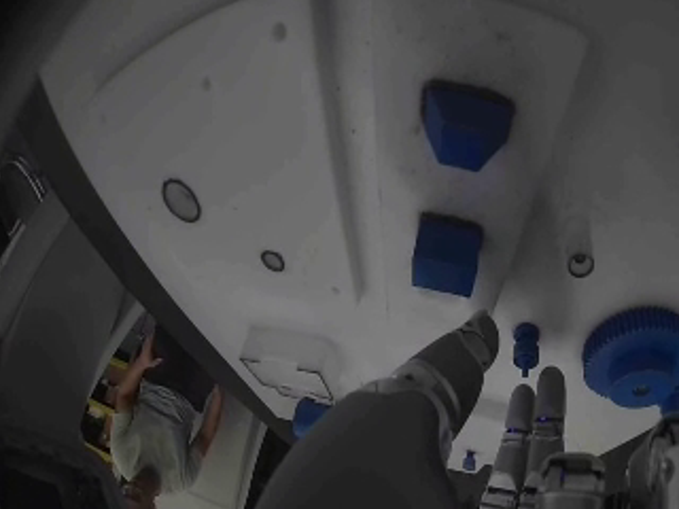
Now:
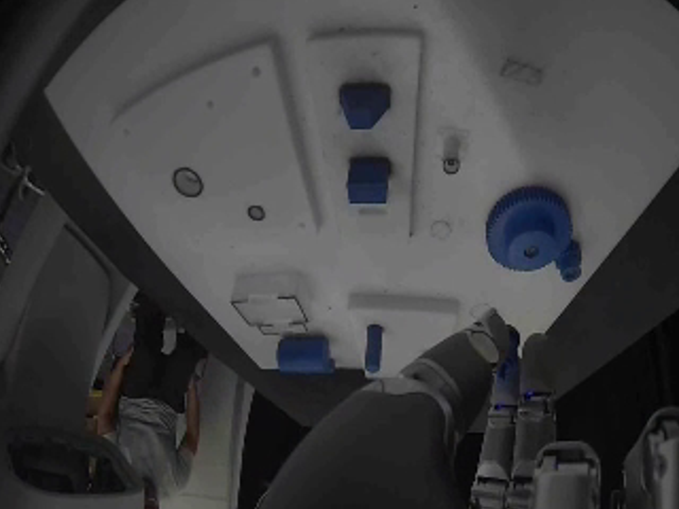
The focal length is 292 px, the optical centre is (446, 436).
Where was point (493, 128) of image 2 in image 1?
[644, 222]
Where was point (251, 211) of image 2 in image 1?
[266, 257]
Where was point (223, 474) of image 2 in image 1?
[232, 484]
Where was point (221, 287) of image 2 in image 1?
[231, 335]
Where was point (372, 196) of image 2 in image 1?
[452, 282]
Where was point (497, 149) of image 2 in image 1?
[638, 252]
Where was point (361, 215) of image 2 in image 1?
[424, 297]
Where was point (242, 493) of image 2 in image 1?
[249, 507]
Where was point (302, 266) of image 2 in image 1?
[332, 335]
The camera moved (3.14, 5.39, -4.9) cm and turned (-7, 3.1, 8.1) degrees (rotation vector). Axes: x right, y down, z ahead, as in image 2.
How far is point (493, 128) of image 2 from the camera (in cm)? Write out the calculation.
In image 1: (644, 222)
Lens distortion: too large to triangulate
Depth by eye ≈ 12.3 cm
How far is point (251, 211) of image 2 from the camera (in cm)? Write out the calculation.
In image 1: (266, 257)
Lens distortion: too large to triangulate
Depth by eye ≈ 14.6 cm
